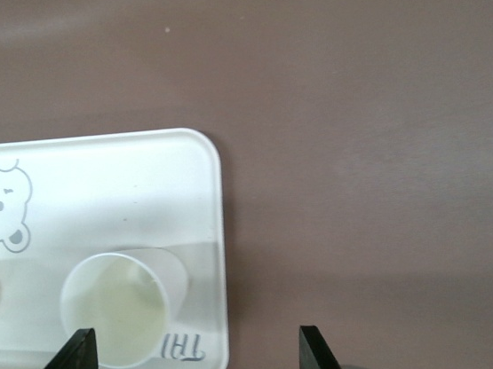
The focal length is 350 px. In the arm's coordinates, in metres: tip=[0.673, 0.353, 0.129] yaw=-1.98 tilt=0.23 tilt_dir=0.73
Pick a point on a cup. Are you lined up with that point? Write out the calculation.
Cup: pixel (126, 294)
Spot straight below the gripper: (238, 274)
Gap right in the picture ≈ -0.101 m
Gap up in the picture ≈ -0.021 m
Picture right, in the arm's axes = (cos(yaw), sin(yaw)) = (cos(-1.98), sin(-1.98)) = (-0.398, -0.917)
Picture up, in the arm's axes = (-sin(yaw), cos(yaw)) = (0.917, -0.398)
Move = gap right * picture right + gap up * picture up = -0.101 * (-0.398, -0.917) + (-0.021) * (0.917, -0.398) = (0.021, 0.101) m
Goal = tip + move = (0.673, 0.353) + (0.021, 0.101) = (0.694, 0.454) m
Length of the move = sqrt(0.021^2 + 0.101^2) = 0.103 m
Lined up (within 0.02 m)? 0.103 >= 0.02, so no
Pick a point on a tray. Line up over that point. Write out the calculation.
Tray: pixel (75, 198)
Spot straight below the gripper: (238, 274)
Gap right in the picture ≈ -0.149 m
Gap up in the picture ≈ 0.067 m
Picture right, in the arm's axes = (cos(yaw), sin(yaw)) = (cos(-1.98), sin(-1.98)) = (-0.398, -0.917)
Picture up, in the arm's axes = (-sin(yaw), cos(yaw)) = (0.917, -0.398)
Move = gap right * picture right + gap up * picture up = -0.149 * (-0.398, -0.917) + 0.067 * (0.917, -0.398) = (0.121, 0.110) m
Goal = tip + move = (0.673, 0.353) + (0.121, 0.110) = (0.794, 0.463) m
Length of the move = sqrt(0.121^2 + 0.110^2) = 0.164 m
Lined up to begin with (within 0.02 m)? 0.164 >= 0.02, so no
